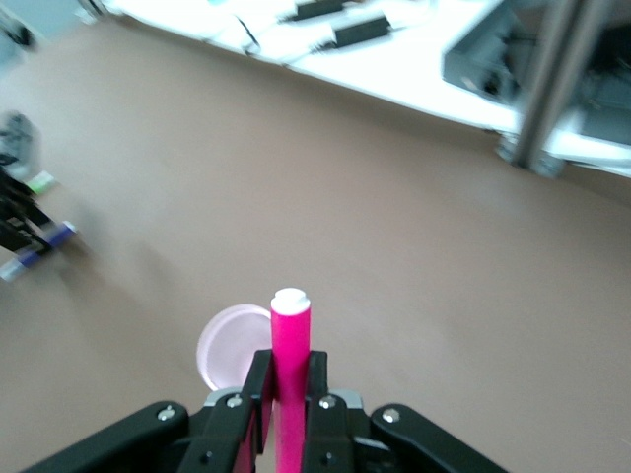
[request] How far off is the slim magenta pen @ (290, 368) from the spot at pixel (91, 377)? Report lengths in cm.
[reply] 46.9
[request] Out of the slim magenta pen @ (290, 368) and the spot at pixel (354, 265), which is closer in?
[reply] slim magenta pen @ (290, 368)
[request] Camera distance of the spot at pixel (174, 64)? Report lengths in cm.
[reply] 85.7
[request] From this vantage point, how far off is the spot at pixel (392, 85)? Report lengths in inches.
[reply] 26.2
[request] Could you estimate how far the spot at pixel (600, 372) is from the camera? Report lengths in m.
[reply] 0.379
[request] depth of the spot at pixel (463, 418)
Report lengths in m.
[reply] 0.383
